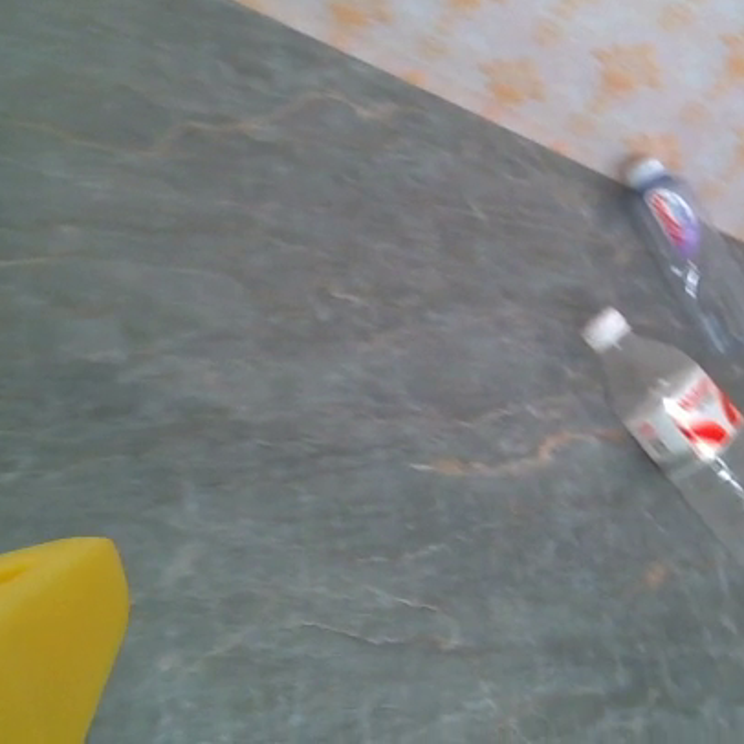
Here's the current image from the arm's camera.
How much reach is still needed along the approach axis to get level with the white round bottle cap at pixel [609, 327]?

38.7 cm.

In this picture, the white round bottle cap at pixel [609, 327] is left of the gripper or right?

Right.

How far must you still advance to be level with the white-topped bottle at pixel [730, 477]?

32.1 cm.

Which way, and how far, should the hand shift sideways to be centered on the white-topped bottle at pixel [730, 477]?

16.9 cm to the right.

